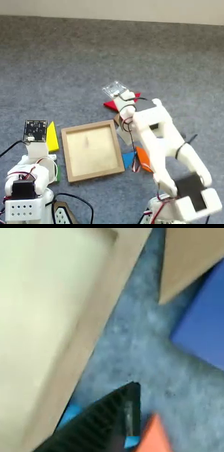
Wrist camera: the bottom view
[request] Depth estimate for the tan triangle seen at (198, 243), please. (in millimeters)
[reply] Estimated at 114 mm.
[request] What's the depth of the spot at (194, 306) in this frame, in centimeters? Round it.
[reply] I'd say 12 cm.
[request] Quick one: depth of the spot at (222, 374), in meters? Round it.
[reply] The depth is 0.14 m.
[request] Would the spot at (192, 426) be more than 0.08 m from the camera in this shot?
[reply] yes
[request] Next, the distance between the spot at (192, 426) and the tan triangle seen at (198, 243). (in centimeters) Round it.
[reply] They're about 8 cm apart.
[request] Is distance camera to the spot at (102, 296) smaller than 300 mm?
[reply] yes
